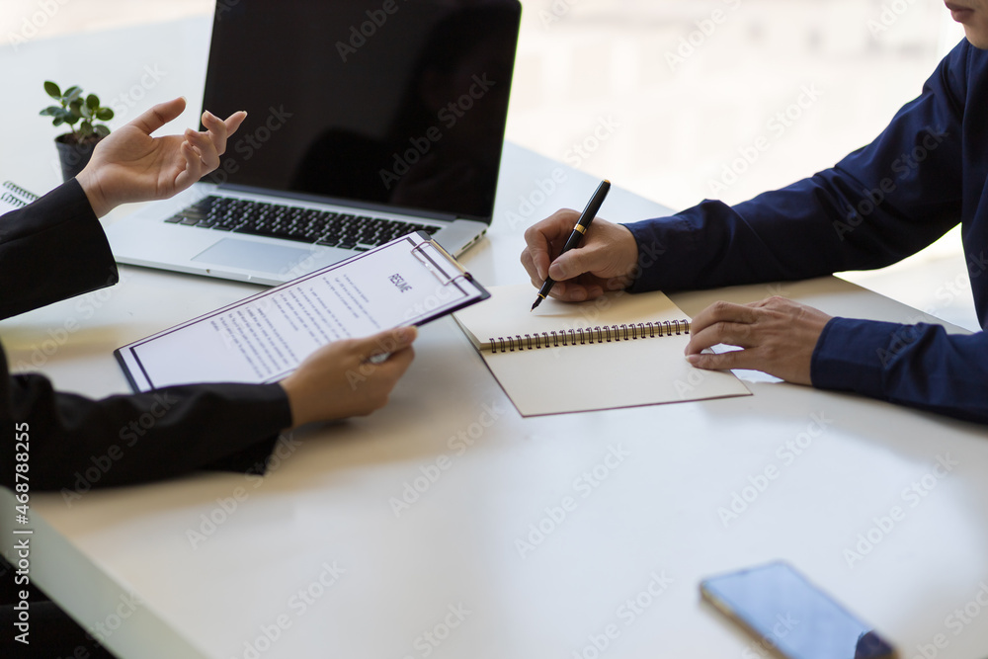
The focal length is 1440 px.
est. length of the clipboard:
26.9 centimeters
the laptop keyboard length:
25.7 centimeters
